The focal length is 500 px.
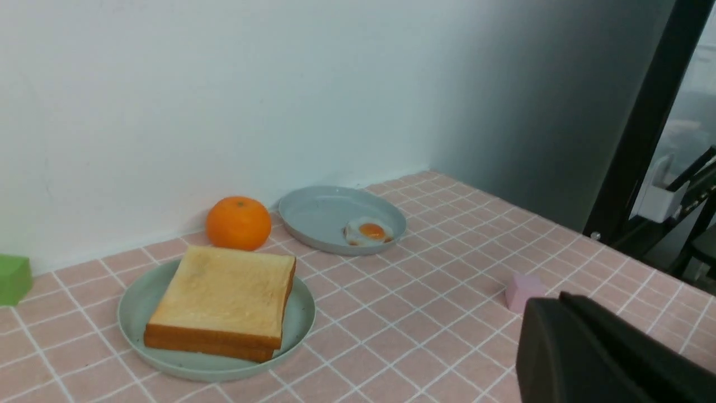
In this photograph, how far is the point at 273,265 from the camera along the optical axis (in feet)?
1.796

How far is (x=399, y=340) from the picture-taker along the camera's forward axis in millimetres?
564

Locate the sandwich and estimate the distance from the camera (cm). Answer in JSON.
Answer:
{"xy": [224, 296], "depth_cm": 50.6}

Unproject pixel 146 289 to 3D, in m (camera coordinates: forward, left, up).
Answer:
(0.544, 0.231, -0.088)

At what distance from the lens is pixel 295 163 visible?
76.5 cm

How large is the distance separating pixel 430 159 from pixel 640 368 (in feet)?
3.136

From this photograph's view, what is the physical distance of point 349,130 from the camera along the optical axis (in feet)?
2.691

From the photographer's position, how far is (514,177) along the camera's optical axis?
136.1cm

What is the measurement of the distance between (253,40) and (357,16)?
18.0cm

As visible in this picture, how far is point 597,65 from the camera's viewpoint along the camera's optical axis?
1.445 m

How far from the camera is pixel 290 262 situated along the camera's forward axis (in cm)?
55.6

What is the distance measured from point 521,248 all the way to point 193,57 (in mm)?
576

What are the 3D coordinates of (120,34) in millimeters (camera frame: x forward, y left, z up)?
(513, 244, 175)

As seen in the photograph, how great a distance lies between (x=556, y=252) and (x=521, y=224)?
0.105m

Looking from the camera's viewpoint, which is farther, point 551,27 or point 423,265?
point 551,27

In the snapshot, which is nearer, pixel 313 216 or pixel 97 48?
pixel 97 48

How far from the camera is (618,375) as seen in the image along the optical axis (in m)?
0.087

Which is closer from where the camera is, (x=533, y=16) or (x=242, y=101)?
(x=242, y=101)
